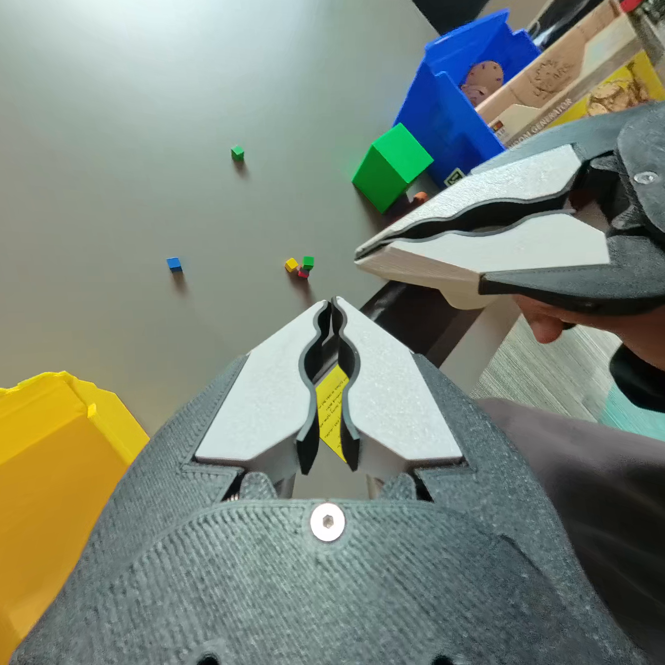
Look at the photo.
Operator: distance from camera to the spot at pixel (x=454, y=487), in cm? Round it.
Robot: 6 centimetres
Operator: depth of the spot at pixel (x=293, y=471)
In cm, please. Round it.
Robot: 7 centimetres
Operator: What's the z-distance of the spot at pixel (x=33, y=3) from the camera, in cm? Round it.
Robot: 29 centimetres
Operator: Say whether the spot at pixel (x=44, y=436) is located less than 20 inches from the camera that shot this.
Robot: yes
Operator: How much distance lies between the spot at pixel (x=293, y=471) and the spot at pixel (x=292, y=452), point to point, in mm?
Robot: 9 millimetres
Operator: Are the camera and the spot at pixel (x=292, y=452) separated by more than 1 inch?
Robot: yes
